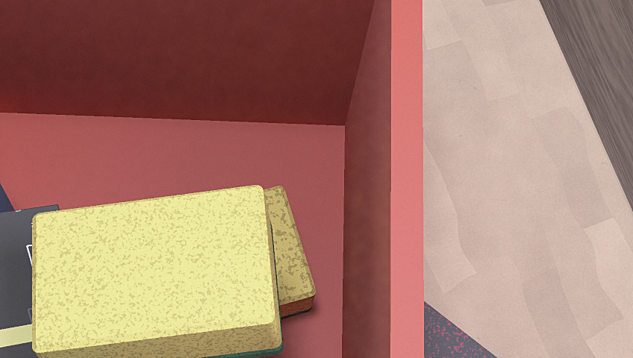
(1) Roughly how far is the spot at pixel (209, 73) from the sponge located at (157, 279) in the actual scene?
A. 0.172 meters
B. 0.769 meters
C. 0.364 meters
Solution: A
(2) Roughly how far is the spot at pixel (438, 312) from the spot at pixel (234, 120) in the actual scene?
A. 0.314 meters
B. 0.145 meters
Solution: B
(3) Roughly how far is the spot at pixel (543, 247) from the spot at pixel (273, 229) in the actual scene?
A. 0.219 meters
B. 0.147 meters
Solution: B
